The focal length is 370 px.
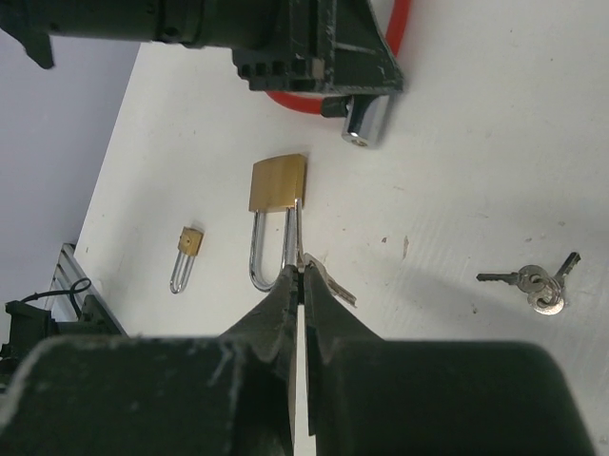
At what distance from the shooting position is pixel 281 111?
1.144 ft

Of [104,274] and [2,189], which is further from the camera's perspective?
[2,189]

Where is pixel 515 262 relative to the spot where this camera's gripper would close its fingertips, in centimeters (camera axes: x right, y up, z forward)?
(11.3, 0.1, 4.6)

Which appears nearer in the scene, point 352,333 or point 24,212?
point 352,333

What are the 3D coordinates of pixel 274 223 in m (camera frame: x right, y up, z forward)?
(-0.028, 0.006, 0.326)

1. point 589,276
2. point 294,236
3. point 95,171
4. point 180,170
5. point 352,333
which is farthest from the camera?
point 95,171

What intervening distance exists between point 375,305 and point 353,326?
0.166 m

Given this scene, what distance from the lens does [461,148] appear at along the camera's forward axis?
226 millimetres

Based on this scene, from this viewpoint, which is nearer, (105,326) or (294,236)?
(294,236)

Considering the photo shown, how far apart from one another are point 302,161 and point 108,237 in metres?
0.406

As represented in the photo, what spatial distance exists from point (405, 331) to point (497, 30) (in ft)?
0.635

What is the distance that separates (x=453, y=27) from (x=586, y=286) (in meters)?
0.181

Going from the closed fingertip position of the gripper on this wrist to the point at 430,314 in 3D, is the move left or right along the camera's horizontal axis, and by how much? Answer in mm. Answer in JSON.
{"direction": "right", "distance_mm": 76}

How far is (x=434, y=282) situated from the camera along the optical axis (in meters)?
0.223

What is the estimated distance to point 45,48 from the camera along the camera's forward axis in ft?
0.538

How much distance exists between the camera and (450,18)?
9.77 inches

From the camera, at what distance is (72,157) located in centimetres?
69.4

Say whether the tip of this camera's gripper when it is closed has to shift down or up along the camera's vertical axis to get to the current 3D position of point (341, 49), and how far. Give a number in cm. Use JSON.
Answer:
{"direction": "up", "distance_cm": 11.8}

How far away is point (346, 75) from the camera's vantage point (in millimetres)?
215

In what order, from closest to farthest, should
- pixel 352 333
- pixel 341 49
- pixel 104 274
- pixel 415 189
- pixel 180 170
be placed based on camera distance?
pixel 352 333 < pixel 341 49 < pixel 415 189 < pixel 180 170 < pixel 104 274

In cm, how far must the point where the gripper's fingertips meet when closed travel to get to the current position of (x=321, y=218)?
14.6

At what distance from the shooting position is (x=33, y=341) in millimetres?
428

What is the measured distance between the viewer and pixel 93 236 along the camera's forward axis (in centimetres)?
61.3

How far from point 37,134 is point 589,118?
2.558 ft

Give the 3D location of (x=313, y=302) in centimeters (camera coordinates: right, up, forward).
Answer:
(0.2, -2.0, 10.2)

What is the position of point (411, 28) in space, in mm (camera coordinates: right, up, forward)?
(77, 148, 268)

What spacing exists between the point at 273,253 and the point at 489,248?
174mm
